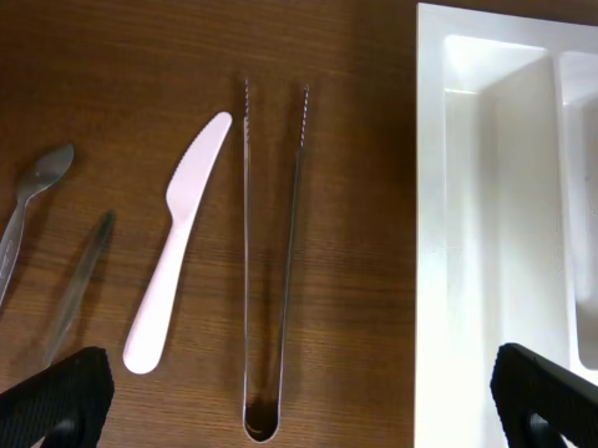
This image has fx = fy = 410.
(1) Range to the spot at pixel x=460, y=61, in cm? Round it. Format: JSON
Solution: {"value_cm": 27}
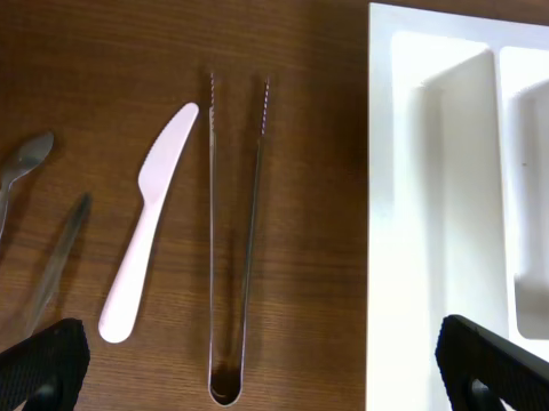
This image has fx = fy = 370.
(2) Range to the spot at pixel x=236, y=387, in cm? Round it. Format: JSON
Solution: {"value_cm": 24}
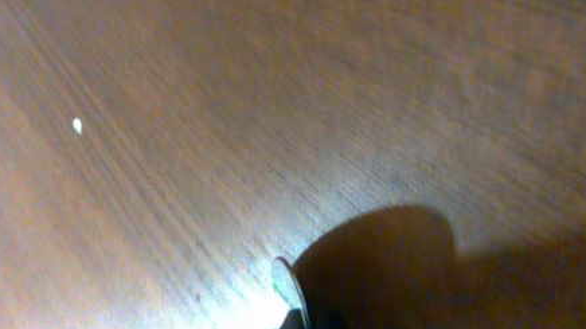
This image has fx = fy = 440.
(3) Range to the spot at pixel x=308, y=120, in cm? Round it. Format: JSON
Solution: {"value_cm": 9}
